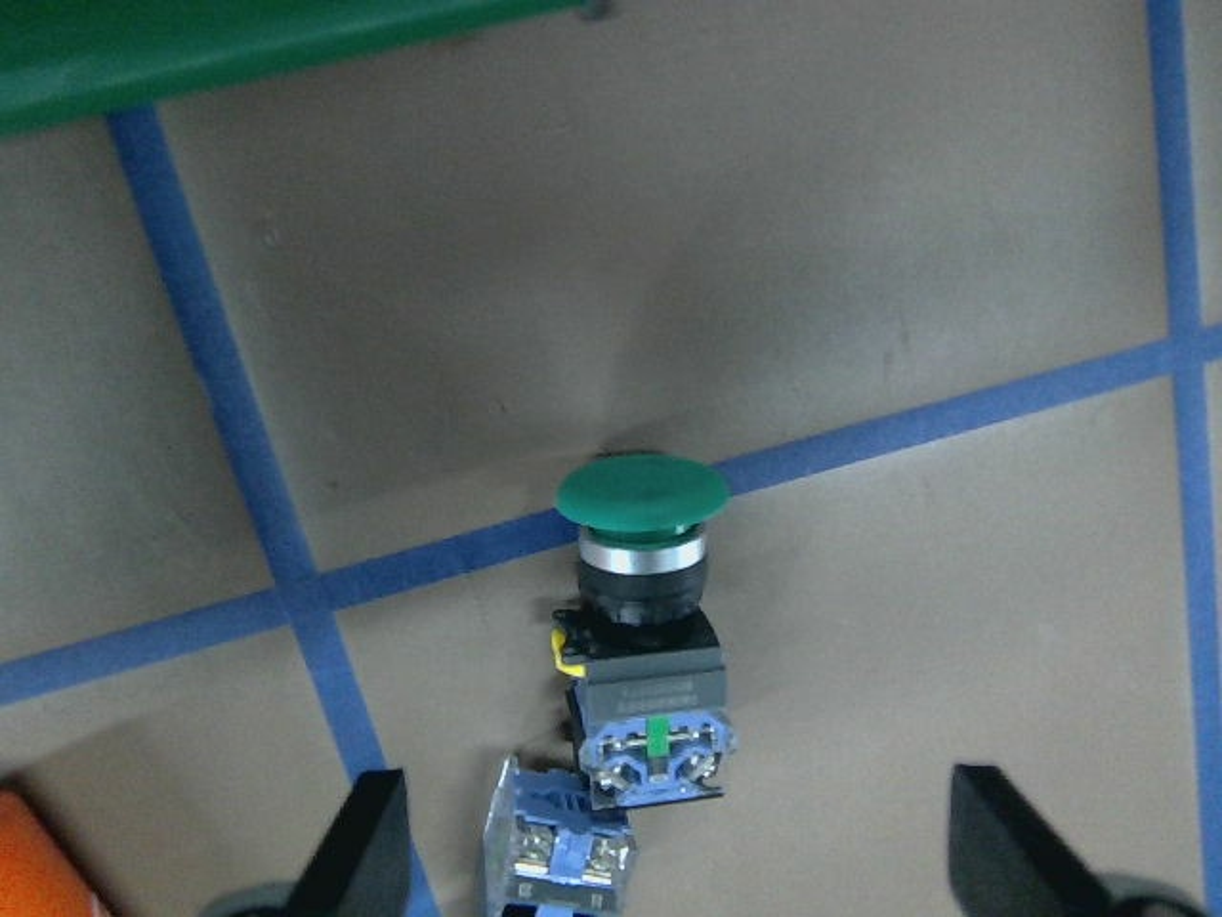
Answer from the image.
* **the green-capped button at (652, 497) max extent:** 4 cm
